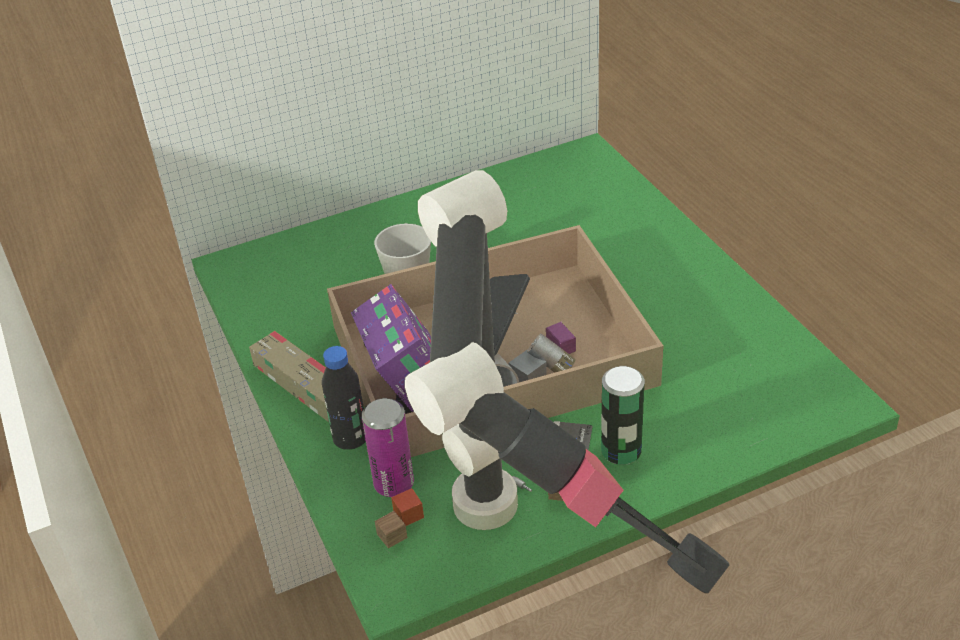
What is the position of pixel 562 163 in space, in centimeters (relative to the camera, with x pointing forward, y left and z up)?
(211.3, -14.5, 27.6)

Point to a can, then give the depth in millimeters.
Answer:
(622, 415), 1504 millimeters

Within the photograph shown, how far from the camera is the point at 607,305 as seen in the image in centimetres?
179.5

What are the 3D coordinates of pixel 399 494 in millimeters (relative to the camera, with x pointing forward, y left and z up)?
(1514, 102, -220)

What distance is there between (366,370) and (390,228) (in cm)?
25.0

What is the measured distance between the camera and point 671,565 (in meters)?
1.138

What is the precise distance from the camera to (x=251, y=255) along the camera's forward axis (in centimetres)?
196.1

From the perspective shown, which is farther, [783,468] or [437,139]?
[437,139]

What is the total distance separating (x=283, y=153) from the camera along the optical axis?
1943mm

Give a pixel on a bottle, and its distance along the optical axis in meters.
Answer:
[343, 399], 1.557 meters

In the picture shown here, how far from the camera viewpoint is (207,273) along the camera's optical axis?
193.2cm

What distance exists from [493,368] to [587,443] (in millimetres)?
536

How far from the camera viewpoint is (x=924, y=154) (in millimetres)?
3687

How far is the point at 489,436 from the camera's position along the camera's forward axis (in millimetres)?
1099

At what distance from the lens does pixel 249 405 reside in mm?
2226

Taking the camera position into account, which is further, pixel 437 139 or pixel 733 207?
pixel 733 207

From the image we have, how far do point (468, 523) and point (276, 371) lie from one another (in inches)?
15.32

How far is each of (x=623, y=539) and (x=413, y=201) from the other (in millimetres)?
789

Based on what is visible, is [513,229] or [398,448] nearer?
[398,448]
